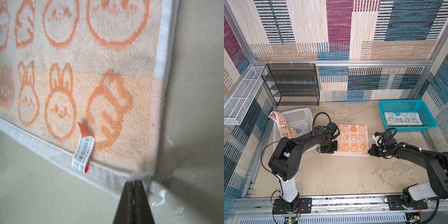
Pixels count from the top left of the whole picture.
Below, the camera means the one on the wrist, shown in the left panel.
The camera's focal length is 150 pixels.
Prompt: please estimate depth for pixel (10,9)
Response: about 18.4 centimetres

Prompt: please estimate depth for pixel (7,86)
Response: about 21.4 centimetres

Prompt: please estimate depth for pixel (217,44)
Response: about 6.9 centimetres

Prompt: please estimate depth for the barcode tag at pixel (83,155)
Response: about 13.5 centimetres

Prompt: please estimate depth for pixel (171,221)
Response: about 10.0 centimetres

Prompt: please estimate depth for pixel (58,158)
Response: about 16.8 centimetres

